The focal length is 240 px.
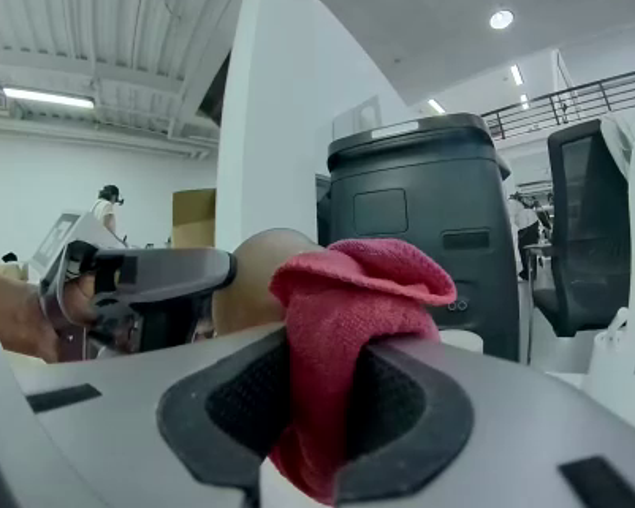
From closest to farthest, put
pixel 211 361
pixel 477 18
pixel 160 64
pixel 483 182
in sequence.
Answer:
1. pixel 211 361
2. pixel 483 182
3. pixel 160 64
4. pixel 477 18

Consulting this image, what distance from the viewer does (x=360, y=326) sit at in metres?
0.09

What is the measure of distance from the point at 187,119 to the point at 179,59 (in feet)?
2.88

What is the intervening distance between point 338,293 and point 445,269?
0.57 metres

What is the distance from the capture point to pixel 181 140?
288.8 centimetres

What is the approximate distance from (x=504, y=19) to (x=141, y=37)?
5621 mm

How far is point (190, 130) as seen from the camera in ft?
9.06

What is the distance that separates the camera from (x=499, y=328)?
0.51 meters

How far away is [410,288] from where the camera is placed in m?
0.09

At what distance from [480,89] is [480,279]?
6.46 m

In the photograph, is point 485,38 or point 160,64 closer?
point 160,64

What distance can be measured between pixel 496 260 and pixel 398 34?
4898mm

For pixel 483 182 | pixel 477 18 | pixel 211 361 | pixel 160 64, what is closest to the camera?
pixel 211 361

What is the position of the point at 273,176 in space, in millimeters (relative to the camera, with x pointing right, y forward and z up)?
(-120, 607, 205)

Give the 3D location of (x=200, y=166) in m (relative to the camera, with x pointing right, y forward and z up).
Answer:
(-1.845, 3.327, 1.296)

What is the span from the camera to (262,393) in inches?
3.34

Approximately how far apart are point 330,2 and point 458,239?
4.29 metres

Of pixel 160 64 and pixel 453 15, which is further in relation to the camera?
pixel 453 15

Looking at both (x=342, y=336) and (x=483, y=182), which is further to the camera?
(x=483, y=182)

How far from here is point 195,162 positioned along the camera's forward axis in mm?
3271

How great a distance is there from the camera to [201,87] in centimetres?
189.8

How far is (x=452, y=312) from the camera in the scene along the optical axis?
56.2 centimetres

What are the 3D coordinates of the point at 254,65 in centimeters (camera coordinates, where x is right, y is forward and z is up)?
(-19.0, 54.3, 53.6)
